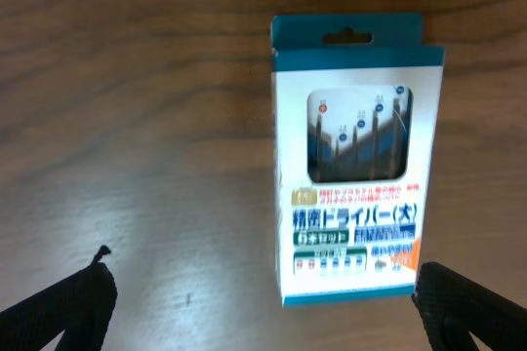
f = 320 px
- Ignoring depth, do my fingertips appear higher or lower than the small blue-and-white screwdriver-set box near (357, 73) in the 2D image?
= lower
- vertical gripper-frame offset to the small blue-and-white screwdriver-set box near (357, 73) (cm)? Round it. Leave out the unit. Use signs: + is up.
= 5
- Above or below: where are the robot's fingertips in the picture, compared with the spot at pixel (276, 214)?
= below
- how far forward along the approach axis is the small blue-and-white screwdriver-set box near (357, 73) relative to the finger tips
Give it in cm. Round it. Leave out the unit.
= 7
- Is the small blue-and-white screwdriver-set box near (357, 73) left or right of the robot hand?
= right
